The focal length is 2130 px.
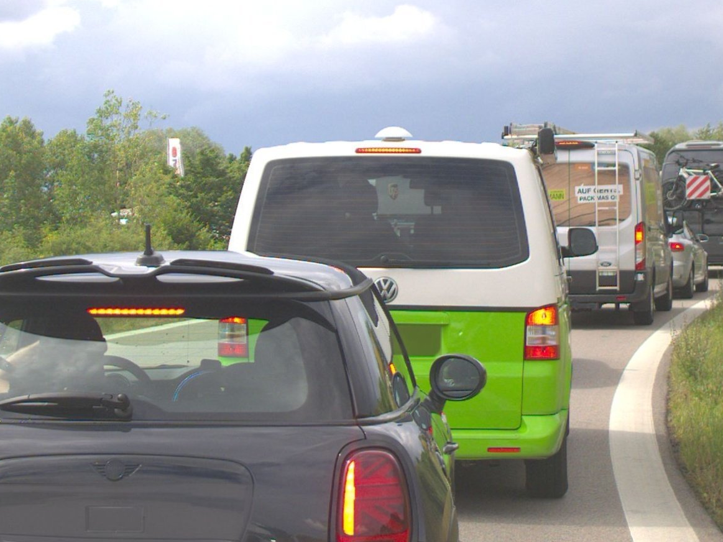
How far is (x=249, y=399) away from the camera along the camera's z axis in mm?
5316

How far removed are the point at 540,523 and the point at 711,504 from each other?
1.35 metres

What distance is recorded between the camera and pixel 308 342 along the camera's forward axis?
5.32 meters

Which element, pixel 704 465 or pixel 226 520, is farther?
pixel 704 465

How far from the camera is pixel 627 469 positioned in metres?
13.0

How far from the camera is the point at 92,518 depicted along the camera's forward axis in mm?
5274

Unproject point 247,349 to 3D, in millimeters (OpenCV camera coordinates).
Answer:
(-287, 195, 5353)

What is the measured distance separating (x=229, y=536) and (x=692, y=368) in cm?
1542

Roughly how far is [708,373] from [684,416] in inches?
85.4

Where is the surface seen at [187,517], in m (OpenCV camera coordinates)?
(-0.43, 0.60, 5.25)

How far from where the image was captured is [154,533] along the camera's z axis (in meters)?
5.27

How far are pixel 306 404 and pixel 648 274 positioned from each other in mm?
22994

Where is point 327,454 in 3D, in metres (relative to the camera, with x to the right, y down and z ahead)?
(-0.08, 0.46, 5.33)

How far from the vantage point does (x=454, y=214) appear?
10772 millimetres

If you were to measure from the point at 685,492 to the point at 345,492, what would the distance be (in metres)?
7.08

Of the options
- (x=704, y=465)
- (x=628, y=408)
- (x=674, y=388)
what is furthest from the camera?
(x=674, y=388)

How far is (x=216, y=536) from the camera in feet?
17.6

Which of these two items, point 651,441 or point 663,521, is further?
point 651,441

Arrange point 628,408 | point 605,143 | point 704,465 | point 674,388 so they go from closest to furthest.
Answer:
point 704,465, point 628,408, point 674,388, point 605,143

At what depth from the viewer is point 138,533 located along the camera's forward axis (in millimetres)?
5254

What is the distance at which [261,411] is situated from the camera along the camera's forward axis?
5310 mm

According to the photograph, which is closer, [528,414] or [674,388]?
[528,414]

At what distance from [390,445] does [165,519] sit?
59 centimetres
